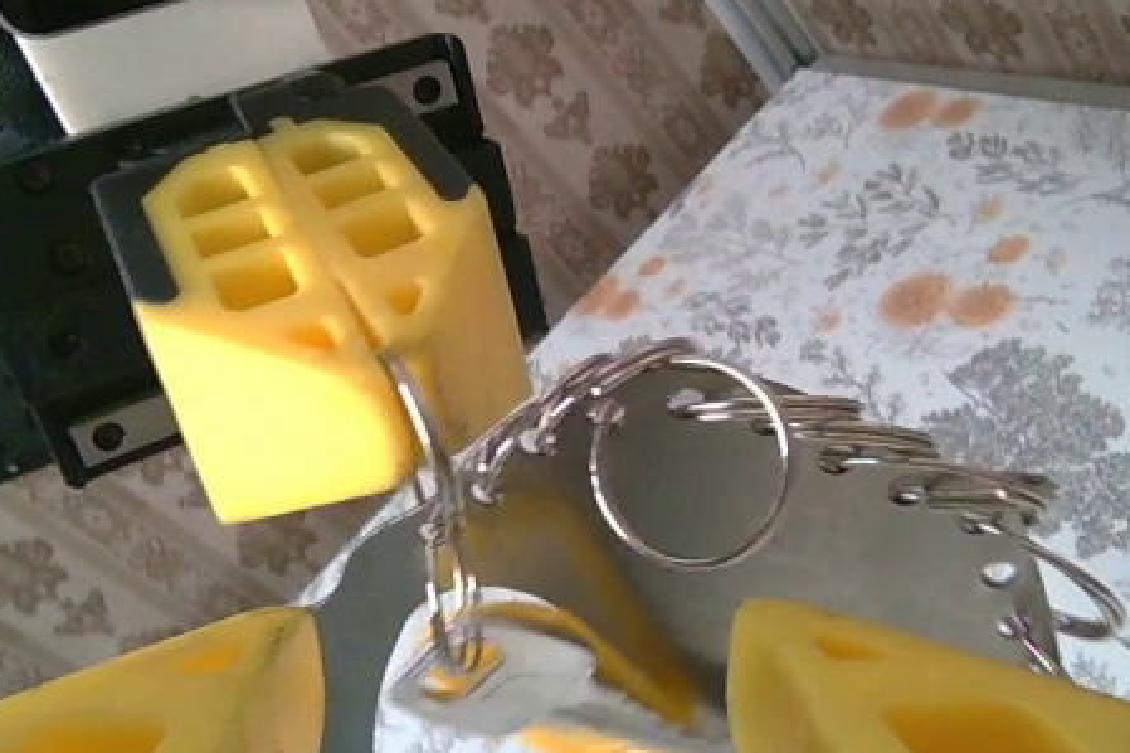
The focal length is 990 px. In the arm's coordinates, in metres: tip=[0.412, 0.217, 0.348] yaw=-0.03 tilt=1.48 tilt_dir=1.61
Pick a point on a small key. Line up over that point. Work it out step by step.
Small key: pixel (519, 661)
Where the gripper would land: below the image
Offset right in the image ≈ -0.011 m
Offset up in the image ≈ 0.012 m
Image right, in the arm's axes = (cos(yaw), sin(yaw)) = (cos(-0.03), sin(-0.03)) = (1.000, -0.030)
Image up, in the arm's axes = (-sin(yaw), cos(yaw)) = (0.030, 1.000)
Move = offset right * image right + offset up * image up = -0.011 * (1.000, -0.030) + 0.012 * (0.030, 1.000) = (-0.011, 0.012) m
Goal = tip + move = (0.412, 0.217) + (-0.011, 0.012) = (0.401, 0.229) m
Distance to move = sqrt((-0.011)^2 + 0.012^2) = 0.016 m
Lined up to begin with (within 0.02 m)? 0.016 < 0.02, so yes
